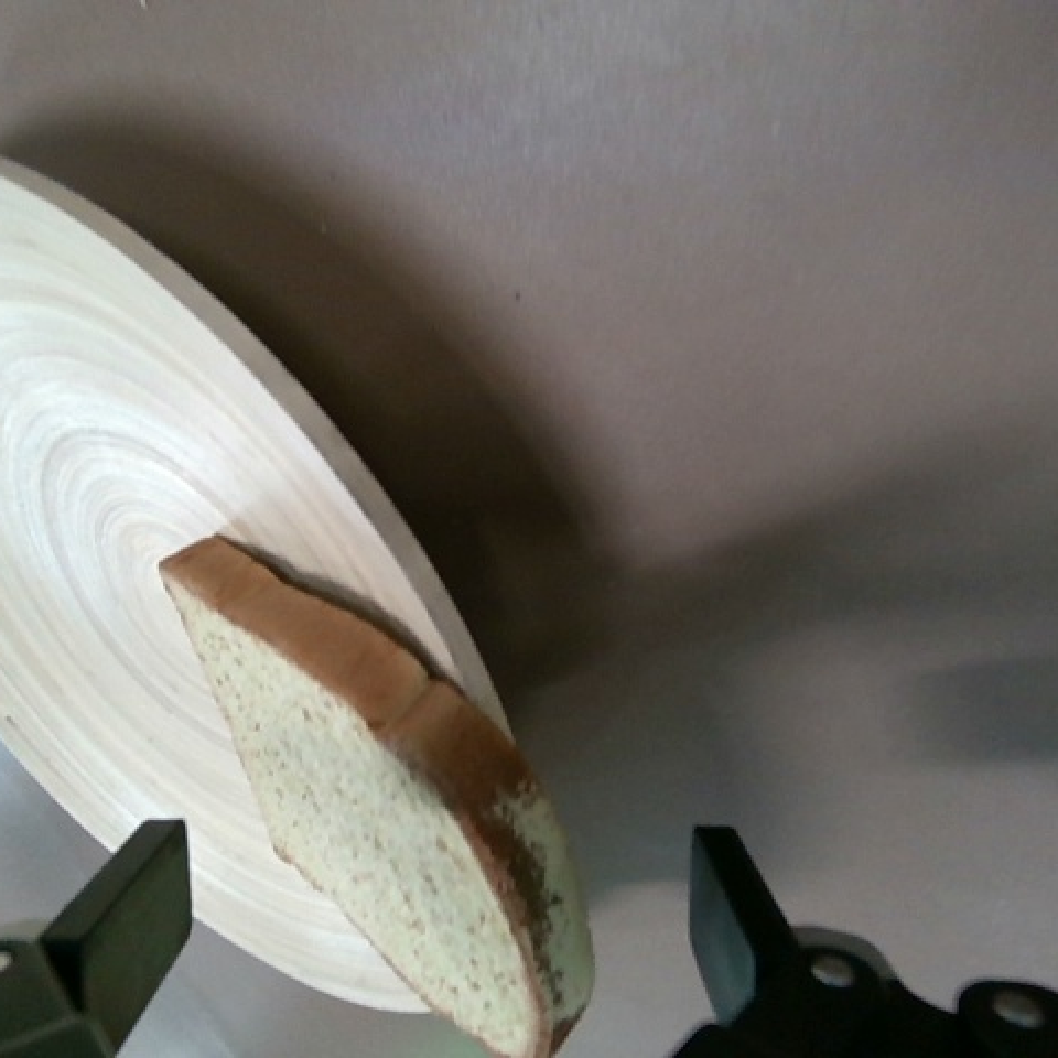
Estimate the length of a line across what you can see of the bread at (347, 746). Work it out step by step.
Actual size ≈ 15.1 cm
Endpoints: (164, 560), (589, 993)
Size in pixels = √((589 - 164)² + (993 - 560)²) = 607 px
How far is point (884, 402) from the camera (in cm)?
14.4
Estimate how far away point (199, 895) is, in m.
0.349
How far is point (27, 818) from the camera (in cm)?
55.6
